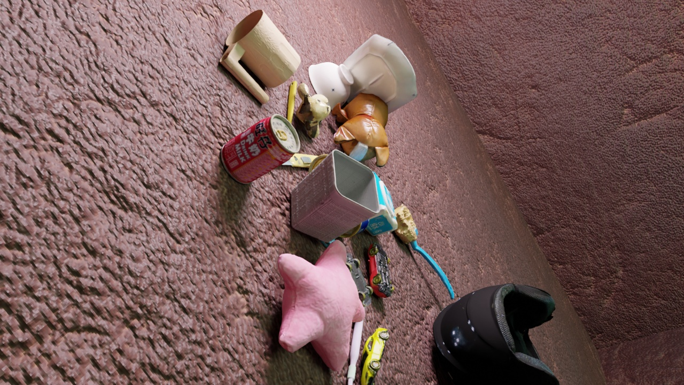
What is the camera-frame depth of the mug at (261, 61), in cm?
82.7
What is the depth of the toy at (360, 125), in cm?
102.2
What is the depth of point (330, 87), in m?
1.060
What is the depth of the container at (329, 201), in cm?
75.6
